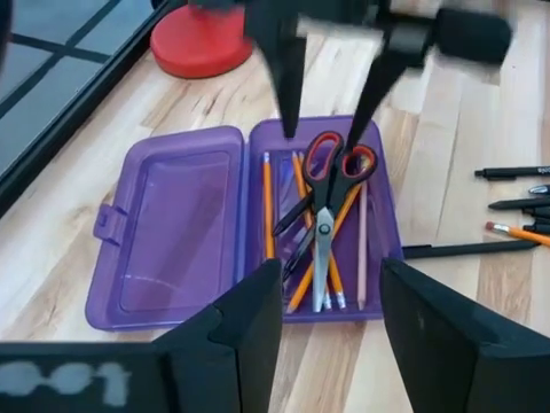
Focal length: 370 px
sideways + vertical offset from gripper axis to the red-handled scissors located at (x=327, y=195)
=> Right by 0.015 m / down by 0.057 m
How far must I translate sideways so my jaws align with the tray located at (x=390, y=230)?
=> Right by 0.074 m
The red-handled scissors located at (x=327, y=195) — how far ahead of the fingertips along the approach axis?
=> Around 0.254 m
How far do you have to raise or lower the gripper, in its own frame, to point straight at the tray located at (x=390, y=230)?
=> Down by 0.083 m
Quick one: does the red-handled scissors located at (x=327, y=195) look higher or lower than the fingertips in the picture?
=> Higher
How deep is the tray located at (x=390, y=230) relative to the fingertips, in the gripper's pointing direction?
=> Around 0.230 m
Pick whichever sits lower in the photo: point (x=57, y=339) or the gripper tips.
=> Point (x=57, y=339)
